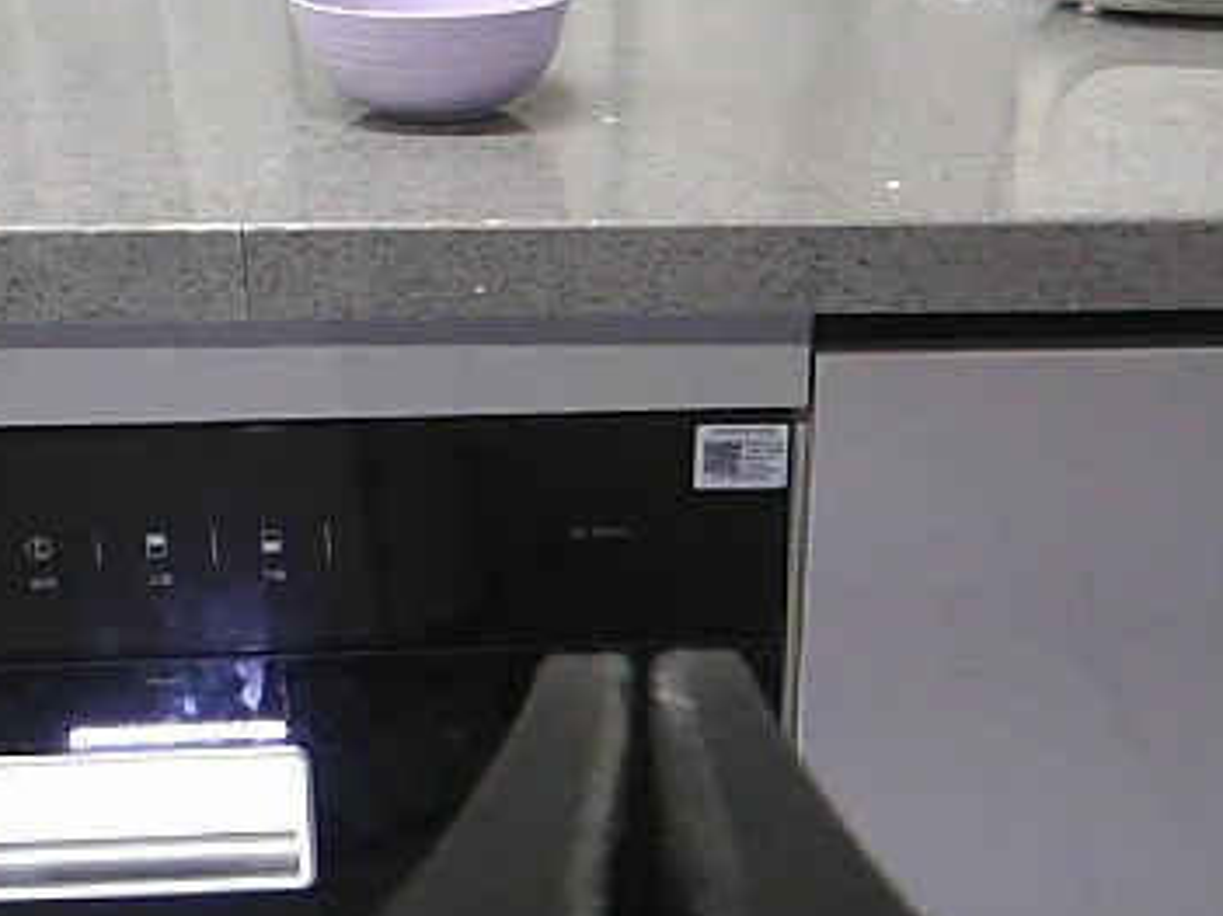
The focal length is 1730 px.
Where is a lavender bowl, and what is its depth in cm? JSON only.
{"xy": [419, 40], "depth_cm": 76.9}
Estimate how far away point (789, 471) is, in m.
0.745
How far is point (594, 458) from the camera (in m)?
0.735
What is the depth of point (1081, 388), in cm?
73.1
